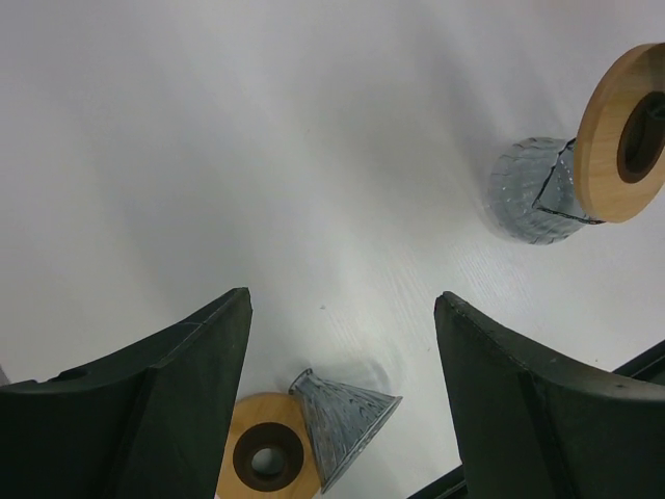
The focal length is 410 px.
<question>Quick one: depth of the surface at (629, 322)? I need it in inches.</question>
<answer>17.5</answer>
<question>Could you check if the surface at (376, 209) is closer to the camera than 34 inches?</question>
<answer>Yep</answer>
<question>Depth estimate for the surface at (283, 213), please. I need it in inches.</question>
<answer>16.0</answer>
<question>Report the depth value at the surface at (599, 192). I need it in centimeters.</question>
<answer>27.5</answer>
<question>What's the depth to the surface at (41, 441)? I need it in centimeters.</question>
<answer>5.2</answer>
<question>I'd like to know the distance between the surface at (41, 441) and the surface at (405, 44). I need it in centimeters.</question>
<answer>44.9</answer>
